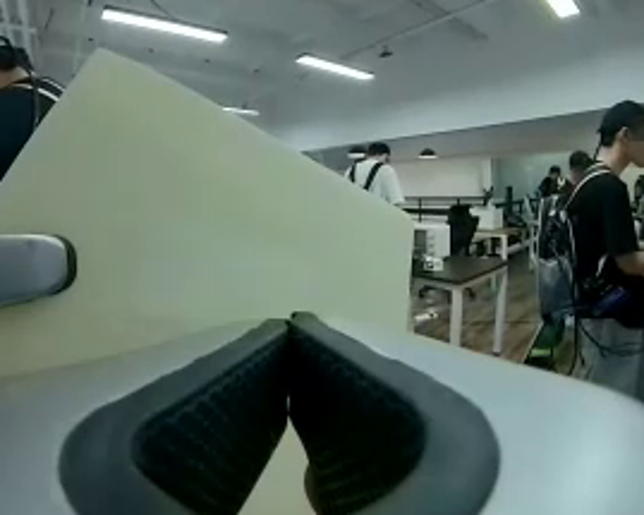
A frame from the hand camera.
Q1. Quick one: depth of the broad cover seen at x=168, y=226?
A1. 0.16 metres

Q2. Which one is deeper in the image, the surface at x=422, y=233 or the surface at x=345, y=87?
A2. The surface at x=345, y=87

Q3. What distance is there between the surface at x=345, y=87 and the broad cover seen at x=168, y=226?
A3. 6.28 metres

